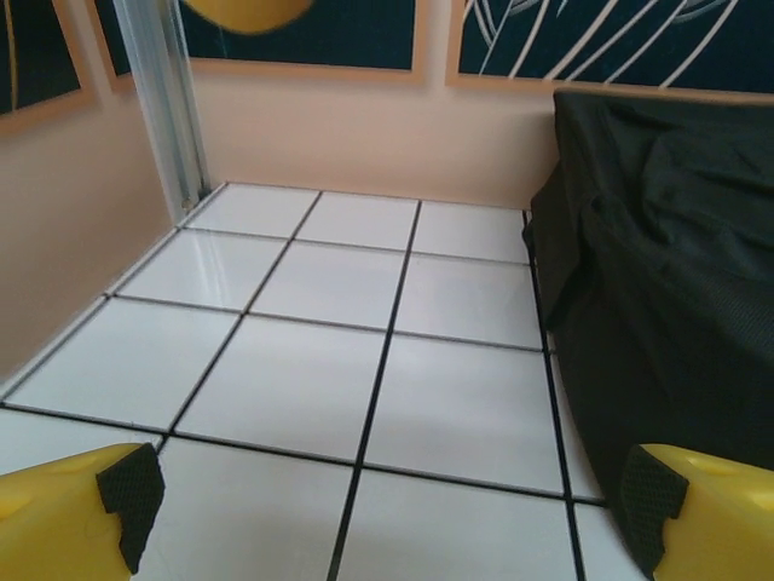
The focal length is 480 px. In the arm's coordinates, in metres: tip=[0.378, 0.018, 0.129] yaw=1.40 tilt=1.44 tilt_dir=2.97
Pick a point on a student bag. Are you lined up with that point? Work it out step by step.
Student bag: pixel (677, 301)
Going straight down, the gripper lands: below the picture
Error right in the picture: about 0.106 m
Error up in the picture: about 0.085 m
Picture right, in the arm's axes = (cos(yaw), sin(yaw)) = (cos(1.40), sin(1.40)) = (0.170, 0.985)
Picture up, in the arm's axes = (-sin(yaw), cos(yaw)) = (-0.985, 0.170)
Move = error right * picture right + error up * picture up = 0.106 * (0.170, 0.985) + 0.085 * (-0.985, 0.170) = (-0.066, 0.119) m
Target = tip + move = (0.378, 0.018) + (-0.066, 0.119) = (0.312, 0.137) m
Length of the move = sqrt((-0.066)^2 + 0.119^2) = 0.136 m
Lined up (within 0.02 m)? 0.136 >= 0.02, so no
